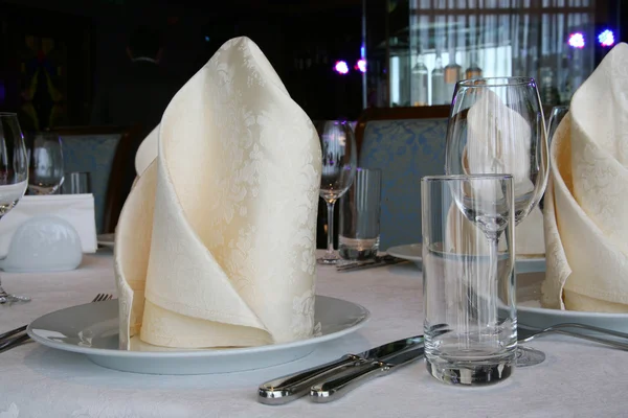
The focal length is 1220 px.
range to the wine glass at (501, 146) - 957 millimetres
larger in reality the wine glass at (501, 146) or the empty glass at (469, 277) - The wine glass
Euclidean distance the empty glass at (469, 277) to the folded white napkin at (222, 213) - 199 millimetres
the folded white napkin at (222, 213) width estimate - 142 millimetres
